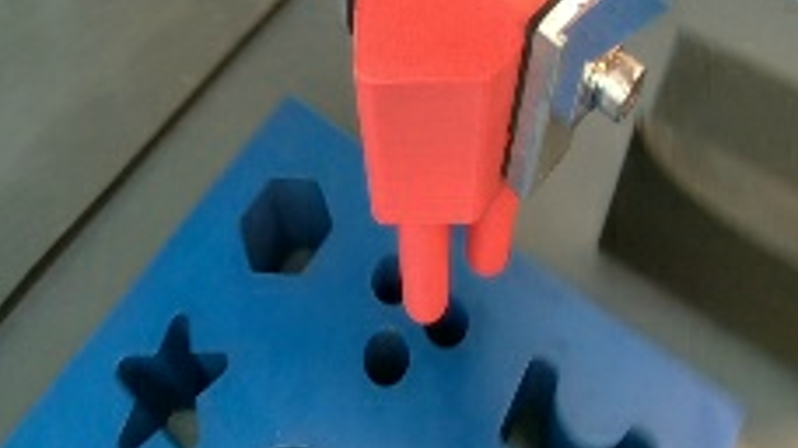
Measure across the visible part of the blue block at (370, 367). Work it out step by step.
True size ≈ 24.0 cm
Opposite edges: (71, 367), (684, 367)
Size in pixels = 684 − 71 = 613 px
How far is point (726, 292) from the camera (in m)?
0.247
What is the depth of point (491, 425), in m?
0.199
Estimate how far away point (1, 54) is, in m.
0.283
